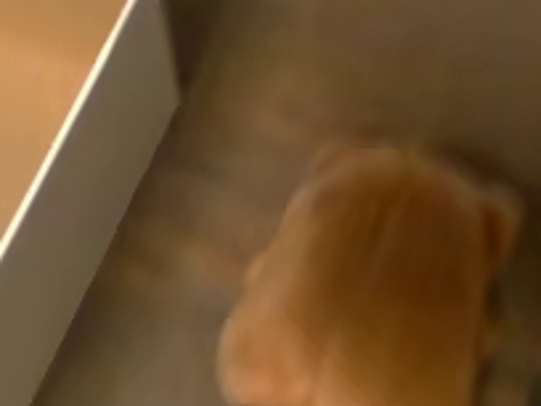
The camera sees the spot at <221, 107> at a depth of thirty-seven centimetres.
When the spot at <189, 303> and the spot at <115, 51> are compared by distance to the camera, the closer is the spot at <115, 51>.
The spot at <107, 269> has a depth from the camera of thirty-five centimetres.
